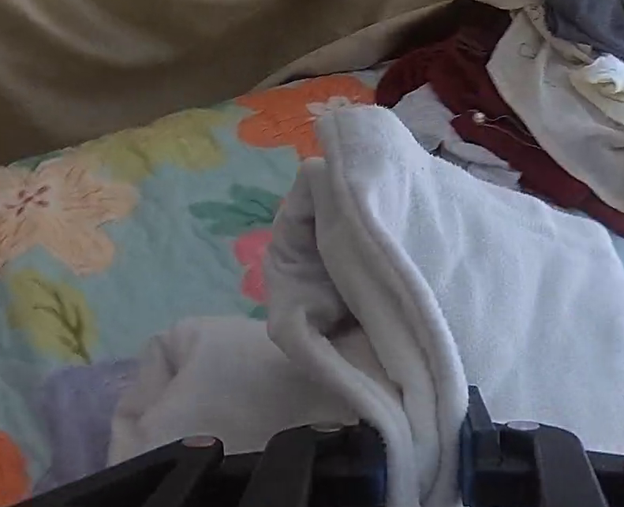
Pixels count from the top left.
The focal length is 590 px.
the depth at the spot at (109, 201)?
[a] 39.0cm
[b] 18.4cm
a
Guess how far the spot at (226, 232) is from the lens.
[a] 38.5cm
[b] 79.8cm
[c] 18.6cm
[d] 9.0cm
a
Camera-to-spot at (374, 453) range?
[a] 4.8cm
[b] 2.3cm
[c] 10.0cm
[d] 20.7cm
c
Could you check which is nearer to the camera, the spot at (413, 385) or the spot at (565, 125)?
[a] the spot at (413, 385)
[b] the spot at (565, 125)
a
From where this photo was taken, how far away is the spot at (162, 16)?
[a] 40.5cm
[b] 83.2cm
[c] 28.3cm
[d] 58.1cm
d
Can you tell how far the spot at (227, 85) is from the camera?
[a] 65.9cm
[b] 34.2cm
[c] 127.0cm
a
Please estimate how far the spot at (227, 85) lies from the spot at (109, 201).
[a] 66.7cm
[b] 31.3cm
b
